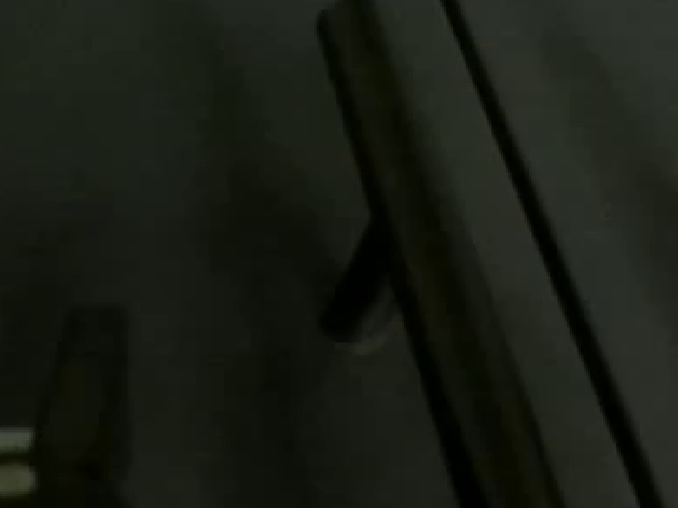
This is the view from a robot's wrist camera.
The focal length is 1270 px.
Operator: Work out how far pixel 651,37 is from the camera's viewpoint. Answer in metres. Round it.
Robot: 0.29m
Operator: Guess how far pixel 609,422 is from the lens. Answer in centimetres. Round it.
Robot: 21cm
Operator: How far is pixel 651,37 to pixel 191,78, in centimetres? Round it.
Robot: 11cm
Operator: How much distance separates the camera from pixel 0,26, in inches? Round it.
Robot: 9in
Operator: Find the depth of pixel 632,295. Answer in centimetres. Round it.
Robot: 23cm
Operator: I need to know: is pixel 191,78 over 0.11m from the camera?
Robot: yes
